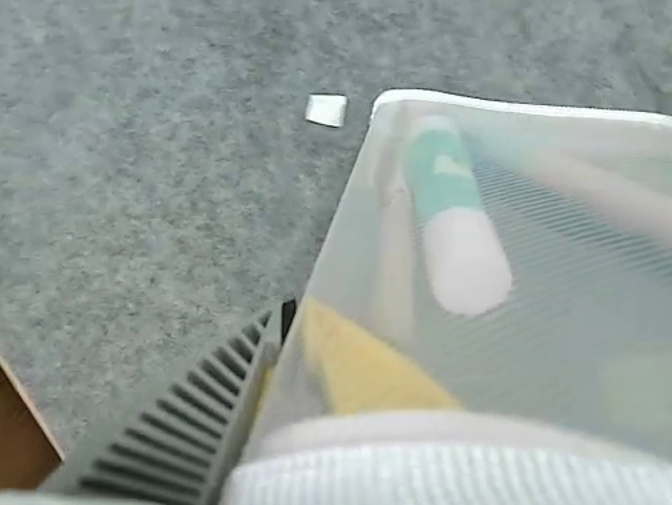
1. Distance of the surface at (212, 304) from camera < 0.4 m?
Yep
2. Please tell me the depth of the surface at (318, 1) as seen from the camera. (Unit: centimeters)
23.7 cm
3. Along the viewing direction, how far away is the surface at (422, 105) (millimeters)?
235 mm
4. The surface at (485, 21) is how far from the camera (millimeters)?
244 mm
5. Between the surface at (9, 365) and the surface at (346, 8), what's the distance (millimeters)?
202 mm
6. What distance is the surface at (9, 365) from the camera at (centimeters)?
25.5 cm
